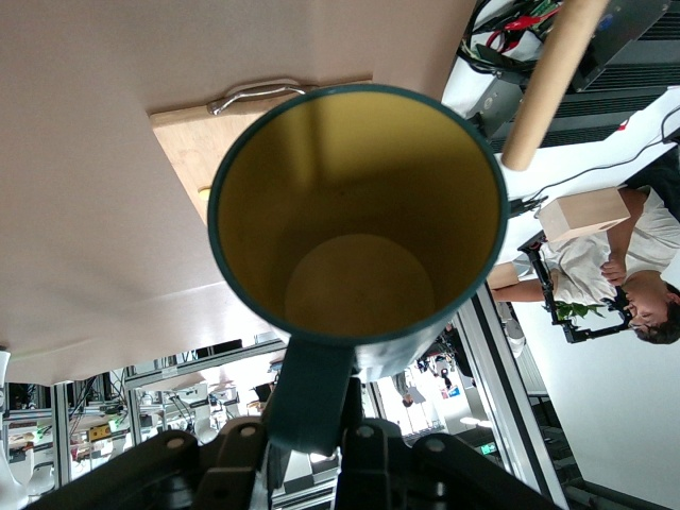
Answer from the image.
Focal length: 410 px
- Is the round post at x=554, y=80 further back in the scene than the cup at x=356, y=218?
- No.
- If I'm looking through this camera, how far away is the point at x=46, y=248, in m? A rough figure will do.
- 0.60 metres.
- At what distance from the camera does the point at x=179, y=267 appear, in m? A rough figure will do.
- 0.81 metres.
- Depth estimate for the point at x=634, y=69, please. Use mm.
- 493 millimetres.
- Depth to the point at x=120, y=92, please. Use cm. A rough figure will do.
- 38 centimetres.
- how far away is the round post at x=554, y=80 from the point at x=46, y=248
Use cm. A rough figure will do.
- 70 centimetres.
